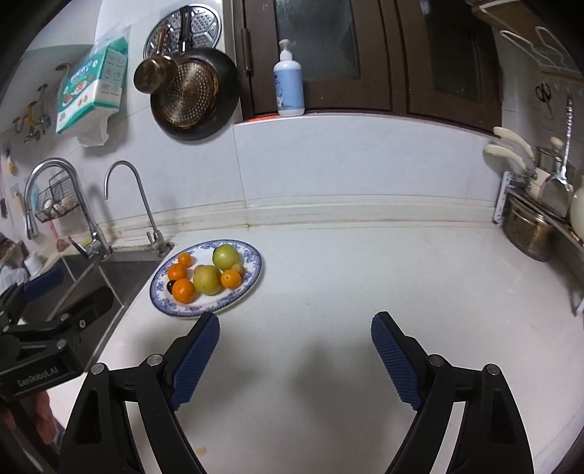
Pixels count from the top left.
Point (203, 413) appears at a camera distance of 7in.
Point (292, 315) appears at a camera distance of 12in.
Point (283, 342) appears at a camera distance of 11in.
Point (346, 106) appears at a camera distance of 17in.
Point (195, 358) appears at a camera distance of 3in.
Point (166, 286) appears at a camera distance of 14in.
